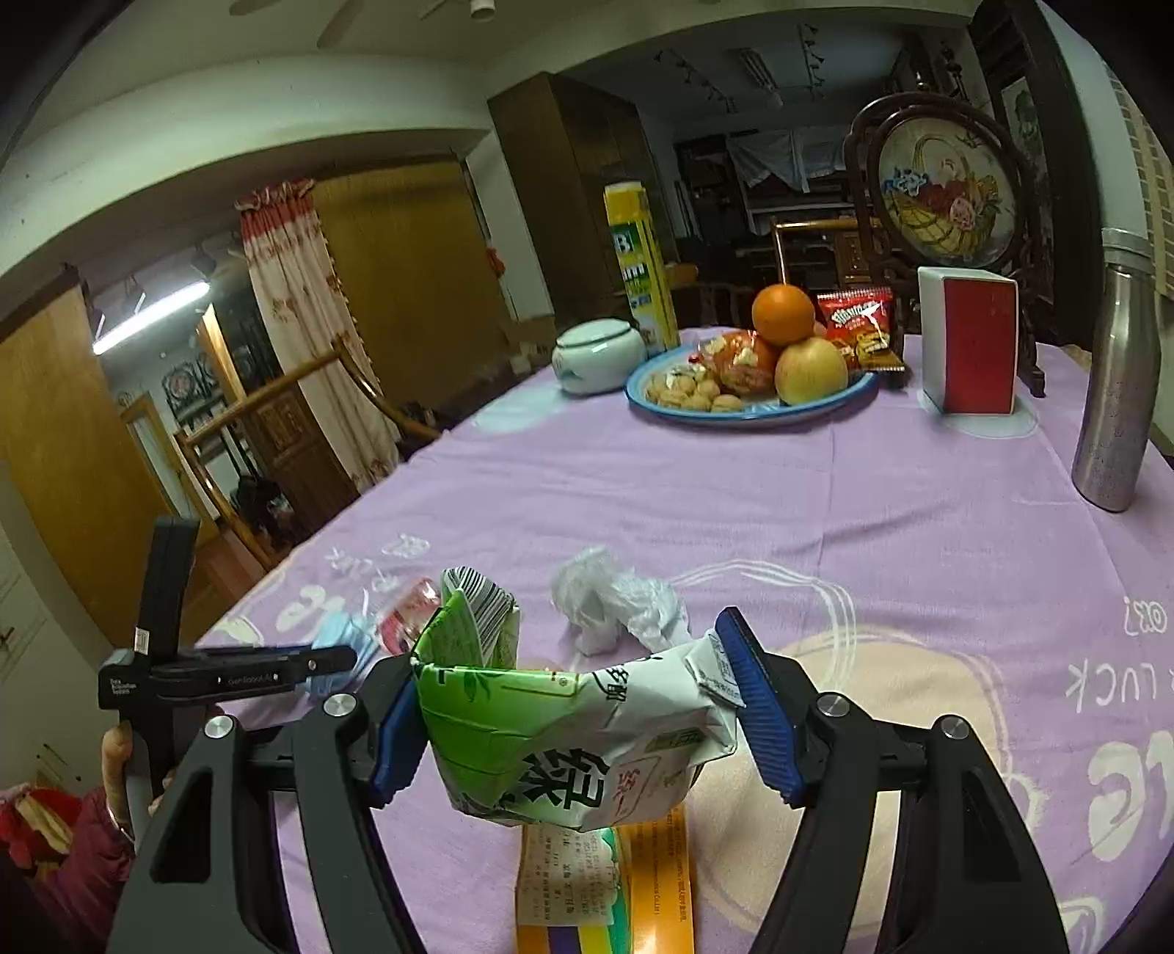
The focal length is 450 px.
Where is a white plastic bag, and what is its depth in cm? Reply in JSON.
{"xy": [601, 597], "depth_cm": 22.5}
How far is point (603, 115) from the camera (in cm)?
205.3
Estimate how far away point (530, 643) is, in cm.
26.6
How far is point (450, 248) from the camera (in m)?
2.11
